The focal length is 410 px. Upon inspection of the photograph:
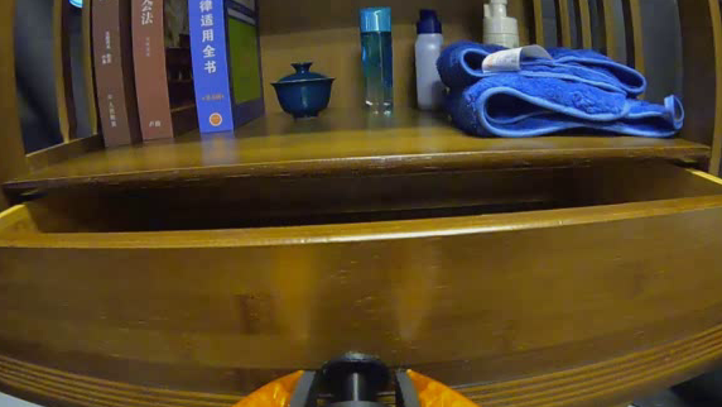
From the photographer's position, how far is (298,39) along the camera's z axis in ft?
1.705

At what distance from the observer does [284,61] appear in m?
0.531

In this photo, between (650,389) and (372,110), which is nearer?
(650,389)

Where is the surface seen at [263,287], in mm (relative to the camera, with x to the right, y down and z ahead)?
(-34, 33, 138)

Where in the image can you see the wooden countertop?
(351, 143)

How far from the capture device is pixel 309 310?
0.141m

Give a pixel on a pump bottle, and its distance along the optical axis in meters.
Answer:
[497,13], 0.417 meters

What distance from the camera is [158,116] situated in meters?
0.387

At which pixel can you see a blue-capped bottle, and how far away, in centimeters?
[375, 54], 43.6 centimeters

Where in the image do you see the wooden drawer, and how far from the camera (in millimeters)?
(351, 302), 141 millimeters

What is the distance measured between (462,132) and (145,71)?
31.8cm

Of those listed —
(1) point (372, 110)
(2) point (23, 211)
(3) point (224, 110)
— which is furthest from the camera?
(1) point (372, 110)

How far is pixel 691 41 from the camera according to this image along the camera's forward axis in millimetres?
204

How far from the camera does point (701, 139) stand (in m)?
0.222

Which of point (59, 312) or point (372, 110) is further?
point (372, 110)

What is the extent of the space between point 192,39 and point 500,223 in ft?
1.227

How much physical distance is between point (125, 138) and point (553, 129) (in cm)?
39.3

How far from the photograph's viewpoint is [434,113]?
424 mm

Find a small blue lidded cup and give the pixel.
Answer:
(303, 90)

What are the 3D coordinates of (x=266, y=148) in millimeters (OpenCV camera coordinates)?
(-65, -43, 277)

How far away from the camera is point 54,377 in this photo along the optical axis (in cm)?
15.0

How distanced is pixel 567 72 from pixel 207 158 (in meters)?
0.261

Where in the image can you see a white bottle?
(429, 62)
